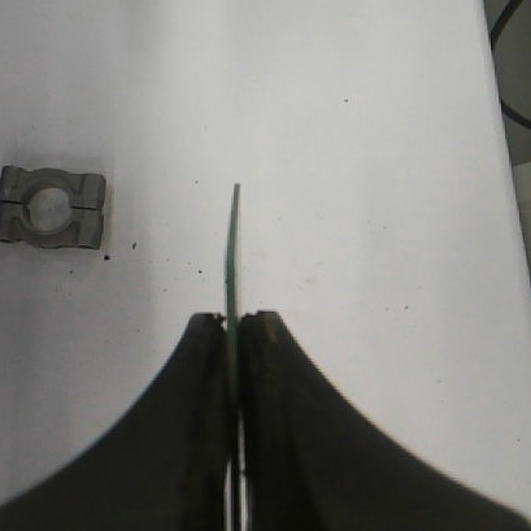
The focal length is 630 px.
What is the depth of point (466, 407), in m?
0.30
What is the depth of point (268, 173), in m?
0.34
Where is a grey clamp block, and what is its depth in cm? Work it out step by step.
Location: (21, 188)
Edge pixels: (47, 247), (51, 169)
Apparent size = √((51 − 47)² + (247 − 169)²) = 78 px
Real size ≈ 4.0 cm
Depth = focal length × real size / apparent size = 630 × 4.0 / 78 = 32.3 cm
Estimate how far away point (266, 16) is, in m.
0.36
